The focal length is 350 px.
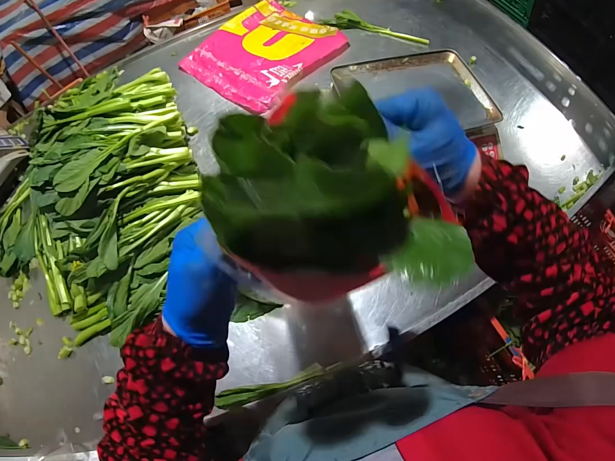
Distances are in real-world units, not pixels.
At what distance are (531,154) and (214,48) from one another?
2.904 ft

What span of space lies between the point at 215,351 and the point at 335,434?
128 mm

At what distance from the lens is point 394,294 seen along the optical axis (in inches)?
23.11

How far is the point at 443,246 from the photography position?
0.158m

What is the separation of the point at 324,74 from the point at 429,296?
1.864ft

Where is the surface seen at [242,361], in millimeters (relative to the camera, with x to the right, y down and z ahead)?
(-105, 227, 554)

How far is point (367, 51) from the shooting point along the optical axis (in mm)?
811

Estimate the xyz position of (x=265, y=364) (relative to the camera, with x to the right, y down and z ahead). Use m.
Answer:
(-0.065, 0.230, 0.554)

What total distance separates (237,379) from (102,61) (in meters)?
2.274

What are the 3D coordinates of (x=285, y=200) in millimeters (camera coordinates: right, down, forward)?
(-9, -12, 139)

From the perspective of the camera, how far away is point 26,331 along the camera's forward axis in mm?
557

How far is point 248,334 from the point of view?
573mm

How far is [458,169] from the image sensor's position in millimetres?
230

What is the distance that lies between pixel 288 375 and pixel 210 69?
77.0cm

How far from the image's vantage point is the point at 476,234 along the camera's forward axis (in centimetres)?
25.4

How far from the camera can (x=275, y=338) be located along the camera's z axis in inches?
22.41

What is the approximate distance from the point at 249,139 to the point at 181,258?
0.138 m

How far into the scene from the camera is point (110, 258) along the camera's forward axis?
21.70 inches
